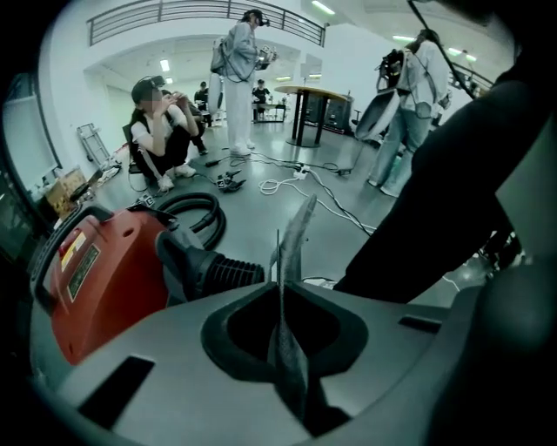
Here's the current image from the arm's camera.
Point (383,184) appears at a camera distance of 1019 millimeters.
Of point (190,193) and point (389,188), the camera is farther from point (389,188).
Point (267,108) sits 3539 millimeters from the camera.
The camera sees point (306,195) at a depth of 871 millimeters.
